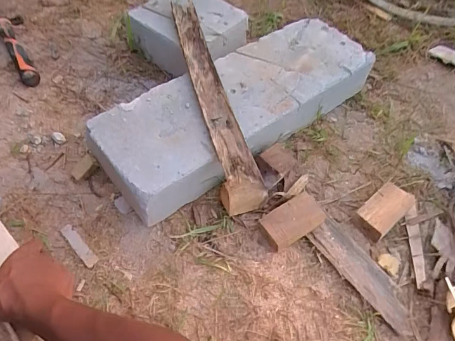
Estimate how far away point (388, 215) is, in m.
0.64
